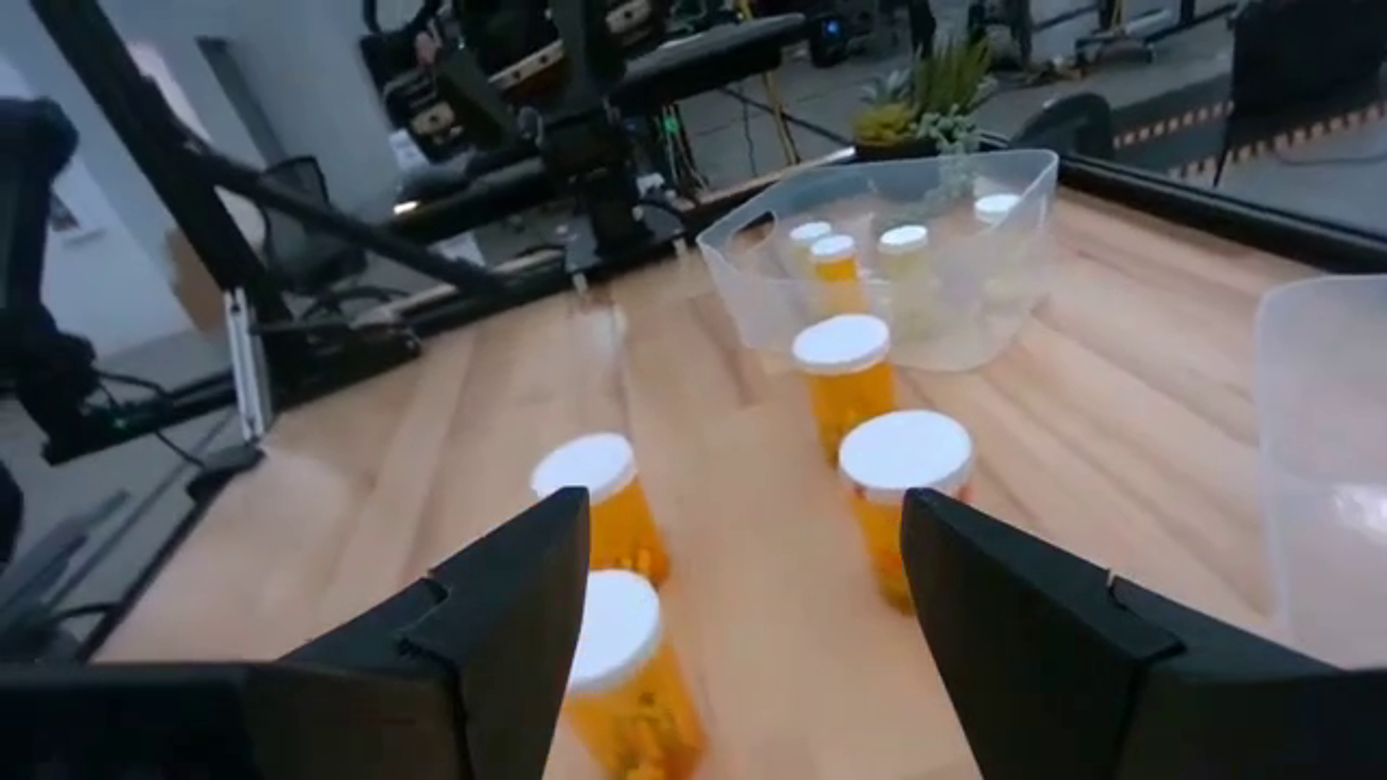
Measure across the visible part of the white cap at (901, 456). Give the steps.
Actual size ≈ 4.5 cm
Opposite edges: (842, 468), (969, 443)
Apparent size = √((969 - 842)² + (468 - 443)²) = 129 px
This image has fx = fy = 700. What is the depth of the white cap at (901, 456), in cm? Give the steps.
Distance = focal length · actual size / apparent size = 700 · 4.5 / 129 = 24.4 cm
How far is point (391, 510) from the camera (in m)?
0.46
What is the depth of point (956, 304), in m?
0.38
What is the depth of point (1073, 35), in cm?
363.9
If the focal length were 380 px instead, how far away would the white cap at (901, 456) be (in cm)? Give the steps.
Distance = focal length · actual size / apparent size = 380 · 4.5 / 129 = 13.3 cm
